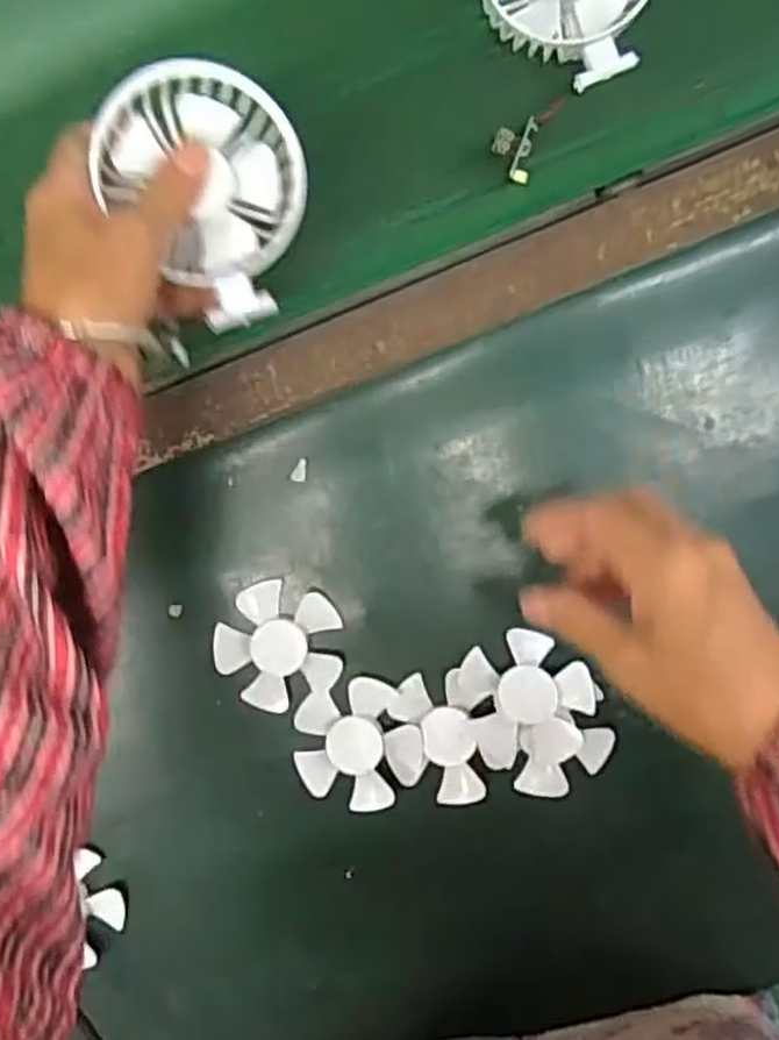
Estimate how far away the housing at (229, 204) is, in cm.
36.4
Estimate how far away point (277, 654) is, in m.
0.468
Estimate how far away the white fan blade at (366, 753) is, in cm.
46.9
